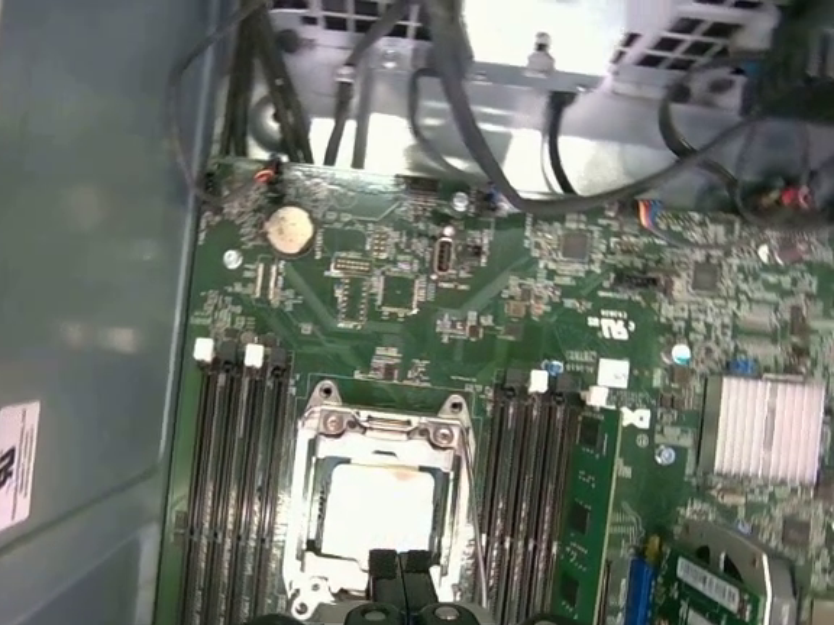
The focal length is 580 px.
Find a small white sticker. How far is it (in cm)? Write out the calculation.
Pixel: (18, 420)
Edge pixels: (6, 529), (19, 403)
Size in the image = √((19 − 6)² + (529 − 403)²) = 127 px
Actual size ≈ 3.1 cm
Distance = focal length × actual size ÷ size in the image = 580 × 3.1 ÷ 127 = 14.2 cm
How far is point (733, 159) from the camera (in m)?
0.245
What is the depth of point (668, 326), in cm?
24.7
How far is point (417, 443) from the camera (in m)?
0.239
